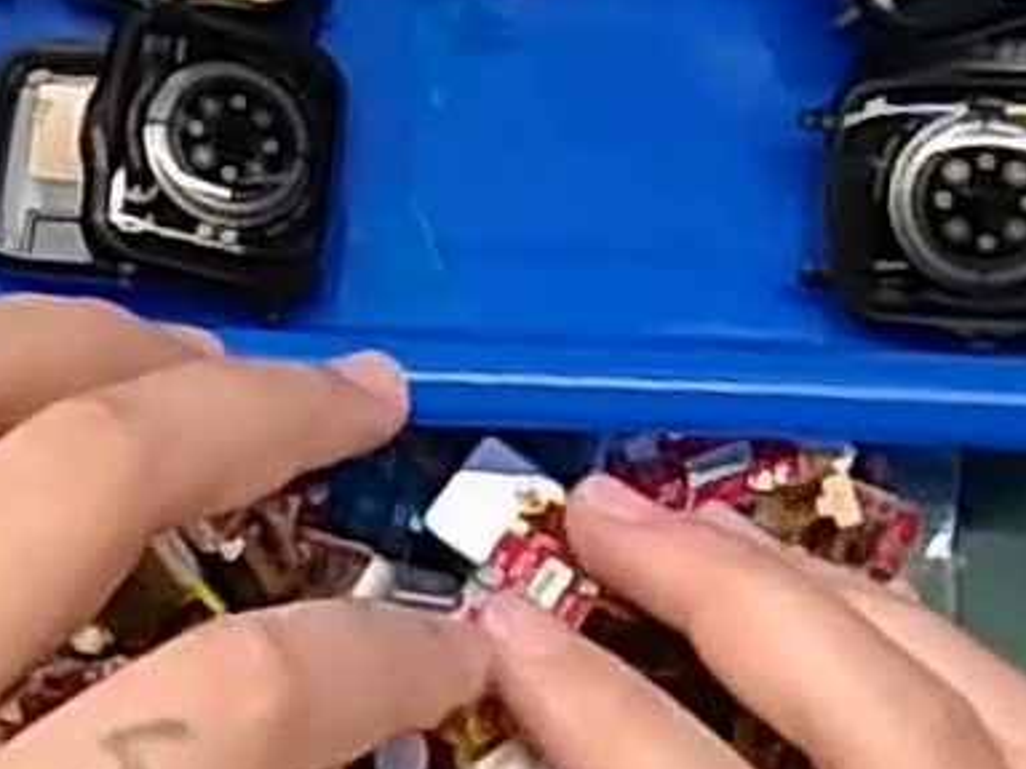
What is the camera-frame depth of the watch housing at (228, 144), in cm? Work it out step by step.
Edges: (238, 22), (238, 313)
Actual span across the line of sight ≈ 4.2 cm
Apparent span = 313 - 22 = 291 px
Focal length ≈ 1950 px
Distance from the camera = focal length × actual span / apparent span = 1950 × 4.2 / 291 = 28.1 cm
